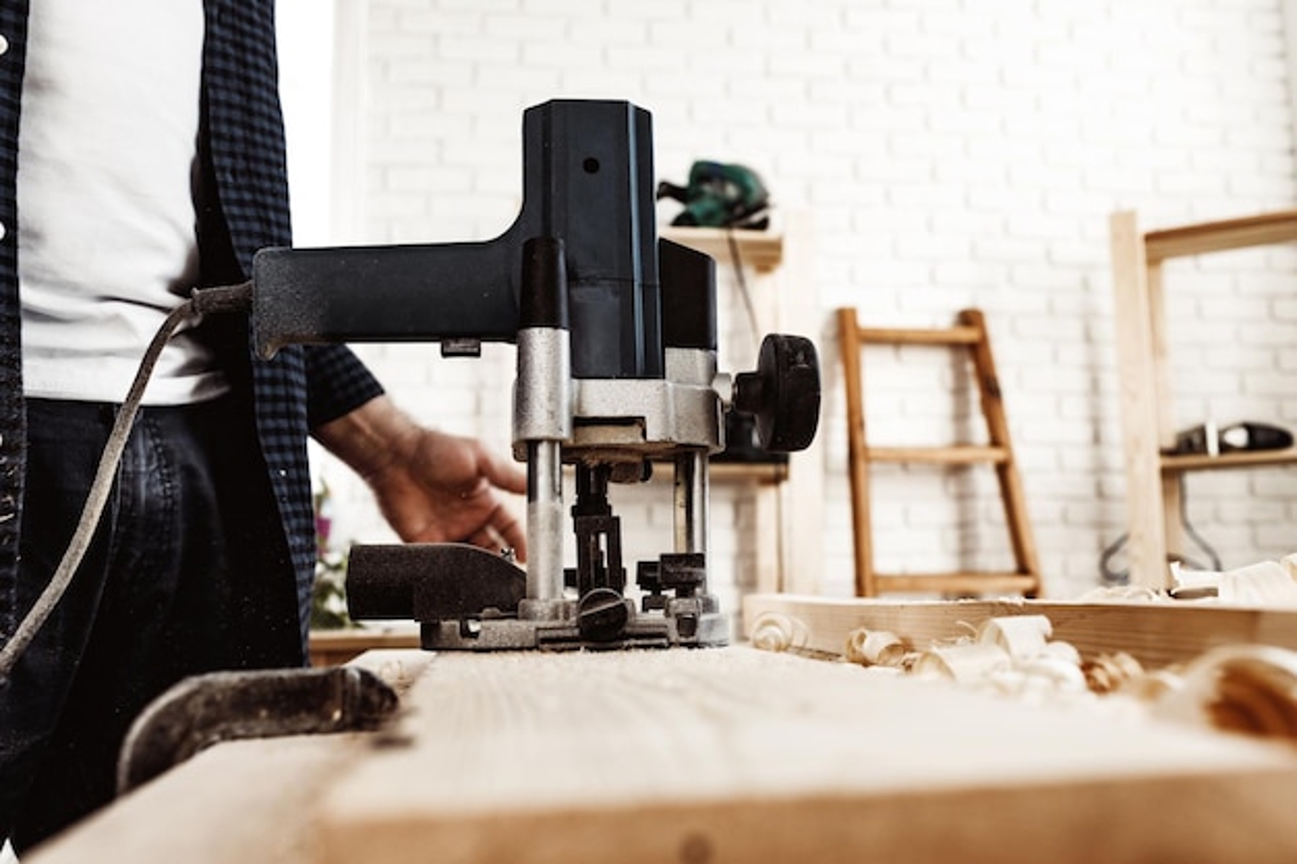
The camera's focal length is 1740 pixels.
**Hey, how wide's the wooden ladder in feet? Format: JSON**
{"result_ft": 1.4}

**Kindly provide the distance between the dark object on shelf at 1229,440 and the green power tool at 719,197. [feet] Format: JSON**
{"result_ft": 4.7}

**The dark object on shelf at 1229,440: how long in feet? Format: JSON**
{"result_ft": 1.0}

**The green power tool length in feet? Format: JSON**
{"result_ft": 0.9}

